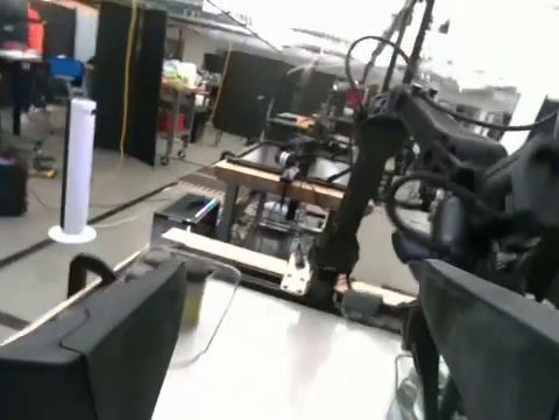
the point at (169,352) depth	0.09 metres
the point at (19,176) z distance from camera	2.50 metres
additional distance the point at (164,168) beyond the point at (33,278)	2.56 metres
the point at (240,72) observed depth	4.71 metres
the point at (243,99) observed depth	4.81 metres
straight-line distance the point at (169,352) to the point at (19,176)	2.98 metres
